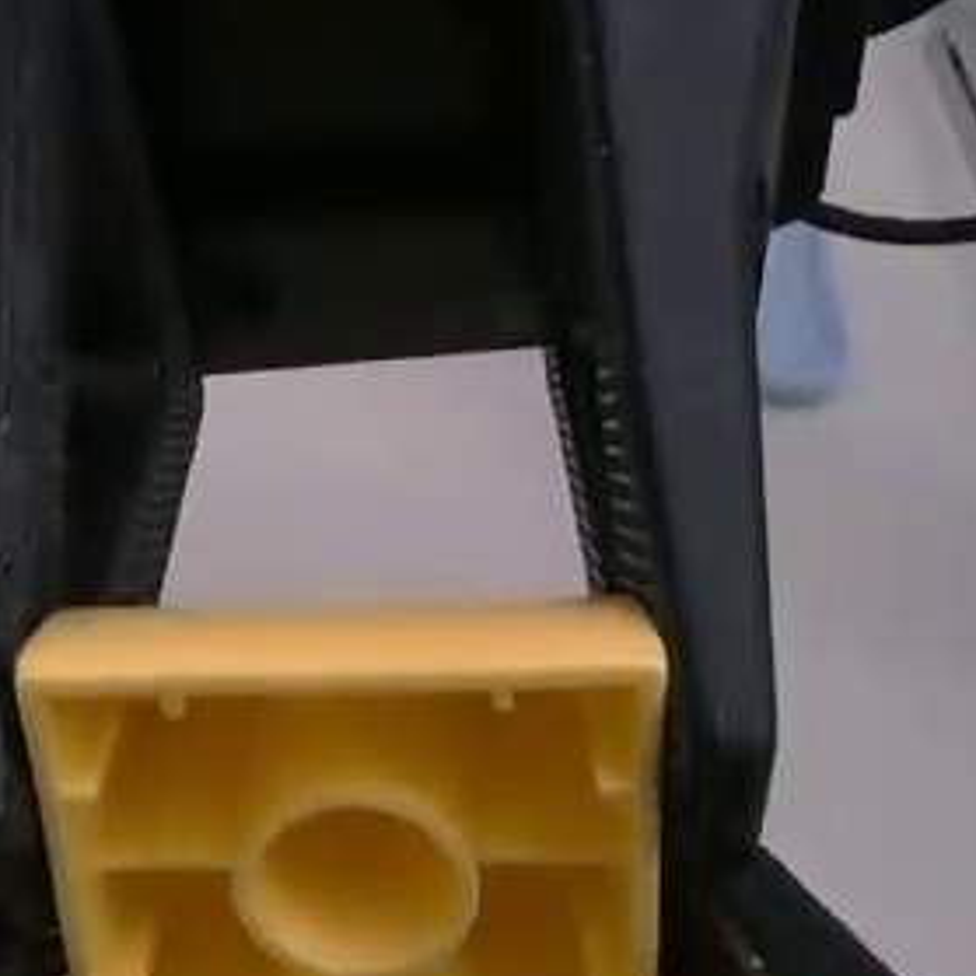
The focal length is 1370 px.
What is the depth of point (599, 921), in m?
0.073
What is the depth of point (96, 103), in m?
0.111
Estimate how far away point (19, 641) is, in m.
0.071
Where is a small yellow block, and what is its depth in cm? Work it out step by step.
Location: (358, 837)
Edges: (57, 899), (652, 899)
Size in pixels = 652 - 57 = 595 px
Real size ≈ 3.1 cm
Distance from the camera = focal length × real size / size in pixels = 1370 × 3.1 / 595 = 7.1 cm
